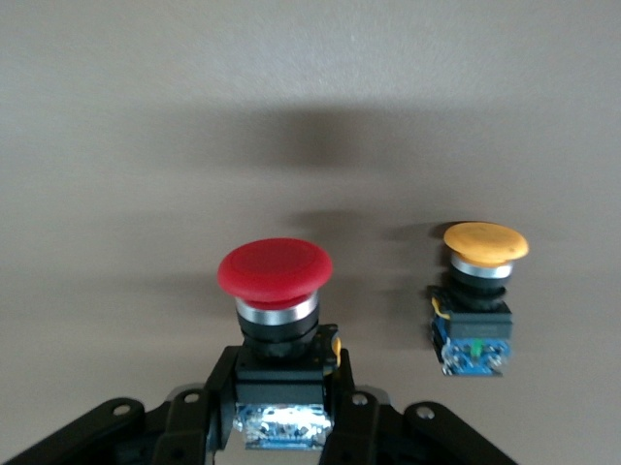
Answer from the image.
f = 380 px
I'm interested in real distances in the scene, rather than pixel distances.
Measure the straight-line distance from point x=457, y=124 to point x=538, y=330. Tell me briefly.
Estimated: 13.6 centimetres.
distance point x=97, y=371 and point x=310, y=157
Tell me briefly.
~20.4 centimetres
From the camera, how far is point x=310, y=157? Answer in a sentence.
That's 20.0 centimetres.
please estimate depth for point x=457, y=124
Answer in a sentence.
The camera is 19.1 centimetres from point x=457, y=124.
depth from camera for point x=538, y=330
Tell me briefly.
Looks like 22.7 centimetres.
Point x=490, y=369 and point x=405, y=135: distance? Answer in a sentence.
The distance is about 13.6 centimetres.
